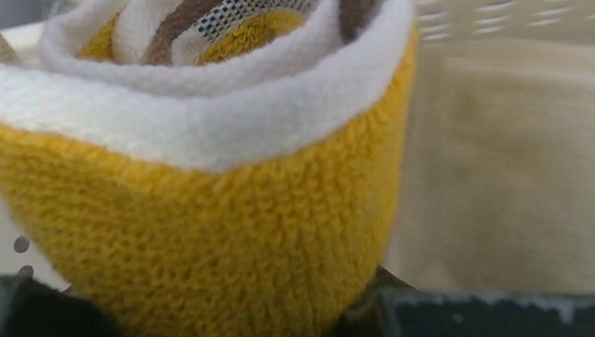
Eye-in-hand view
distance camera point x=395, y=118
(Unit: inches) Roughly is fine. ~3 in
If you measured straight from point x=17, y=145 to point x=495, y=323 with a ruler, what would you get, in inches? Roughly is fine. ~2 in
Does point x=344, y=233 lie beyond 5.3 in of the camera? no
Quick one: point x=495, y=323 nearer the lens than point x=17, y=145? yes
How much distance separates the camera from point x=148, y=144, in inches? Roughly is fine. ~2 in
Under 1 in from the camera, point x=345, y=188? no
